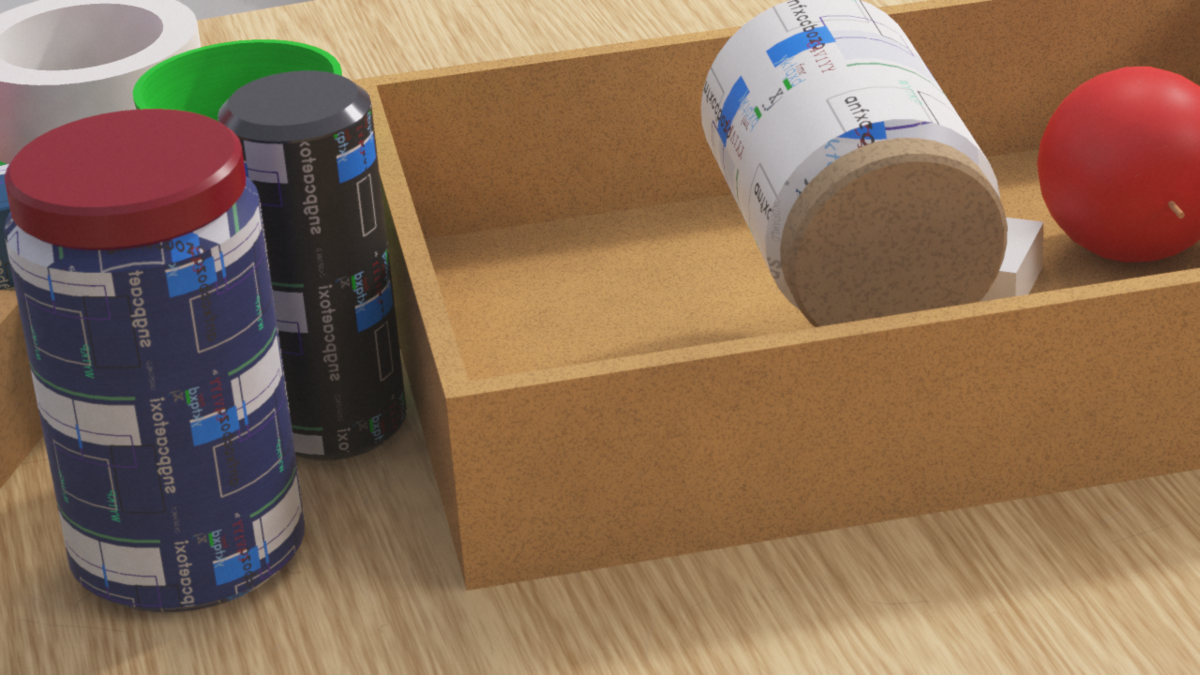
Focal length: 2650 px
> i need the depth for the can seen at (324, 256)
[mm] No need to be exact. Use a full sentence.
Seen from the camera, the can seen at (324, 256) lies at a depth of 917 mm.
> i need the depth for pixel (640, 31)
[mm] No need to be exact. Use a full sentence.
Seen from the camera, pixel (640, 31) lies at a depth of 1285 mm.
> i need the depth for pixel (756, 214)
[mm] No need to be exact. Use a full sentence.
Seen from the camera, pixel (756, 214) lies at a depth of 923 mm.
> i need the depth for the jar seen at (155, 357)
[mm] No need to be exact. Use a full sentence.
Seen from the camera, the jar seen at (155, 357) lies at a depth of 830 mm.
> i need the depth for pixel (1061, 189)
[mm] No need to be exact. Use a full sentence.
Seen from the camera, pixel (1061, 189) lies at a depth of 1018 mm.
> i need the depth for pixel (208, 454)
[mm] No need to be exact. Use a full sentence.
Seen from the camera, pixel (208, 454) lies at a depth of 853 mm.
